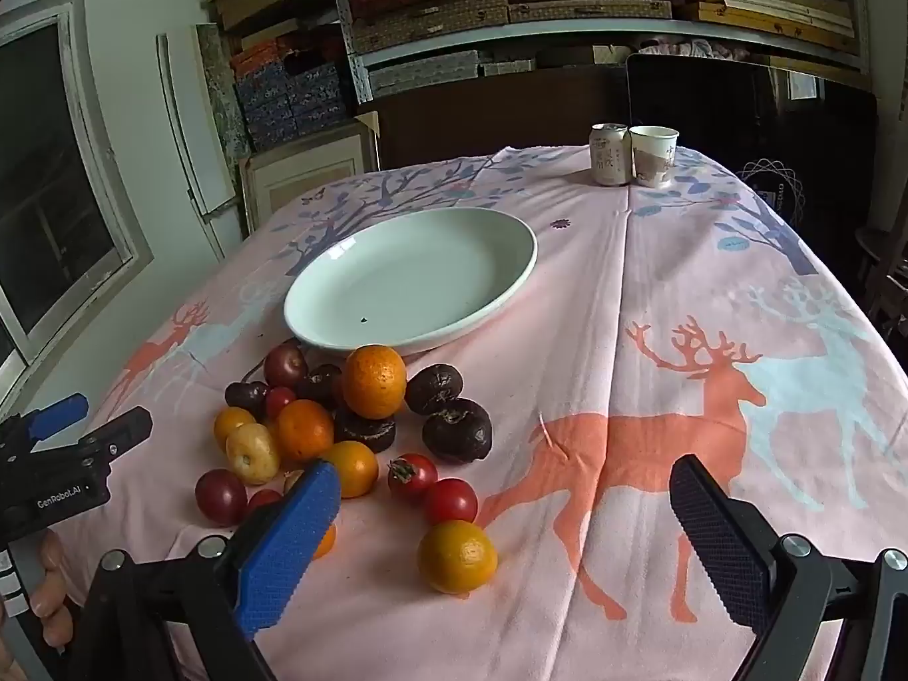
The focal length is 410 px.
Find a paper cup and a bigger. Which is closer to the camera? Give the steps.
Paper cup: pixel (652, 155), depth: about 52.0 cm
Bigger: pixel (375, 381), depth: about 23.4 cm
Depths: 23.4 < 52.0
Closer: bigger
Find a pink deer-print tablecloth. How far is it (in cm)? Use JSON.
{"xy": [638, 357], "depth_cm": 29.4}
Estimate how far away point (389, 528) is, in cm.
21.1
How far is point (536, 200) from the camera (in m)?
0.557
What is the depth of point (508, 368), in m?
0.306
